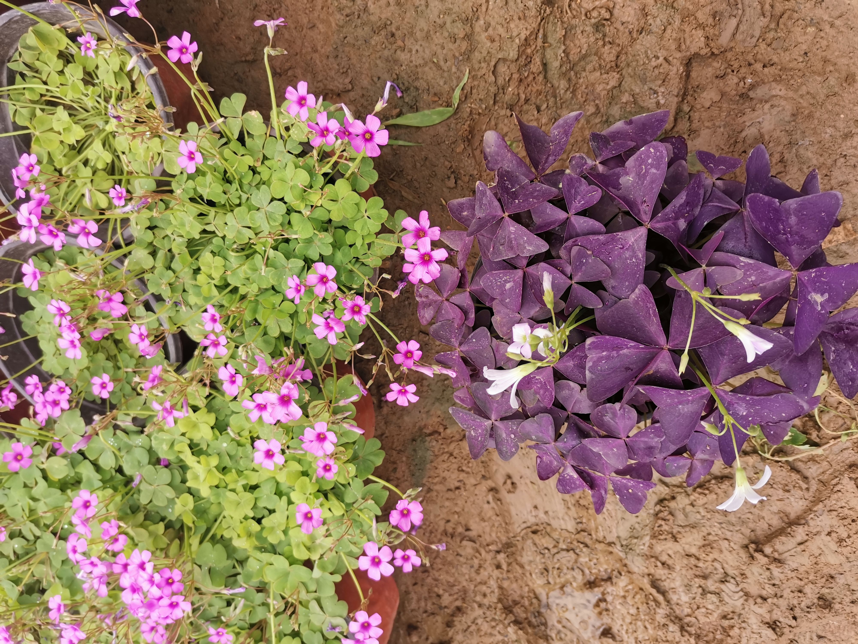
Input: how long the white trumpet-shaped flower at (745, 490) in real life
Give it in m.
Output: 0.031
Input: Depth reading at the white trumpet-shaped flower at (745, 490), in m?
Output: 0.296
